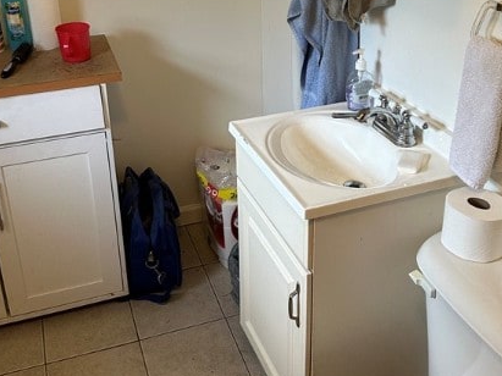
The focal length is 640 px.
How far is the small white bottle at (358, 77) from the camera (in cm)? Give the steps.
Opposite edges: (363, 50), (353, 112)
Physical span ≈ 17.0 cm
Span in the image = √((363 - 353)² + (112 - 50)²) = 63 px
Depth = focal length · physical span / span in the image = 640 · 17.0 / 63 = 172.7 cm
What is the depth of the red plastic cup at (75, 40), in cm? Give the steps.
Opposite edges: (73, 21), (73, 64)
Physical span ≈ 13.5 cm
Span in the image = 64 - 21 = 43 px
Depth = focal length · physical span / span in the image = 640 · 13.5 / 43 = 200.9 cm
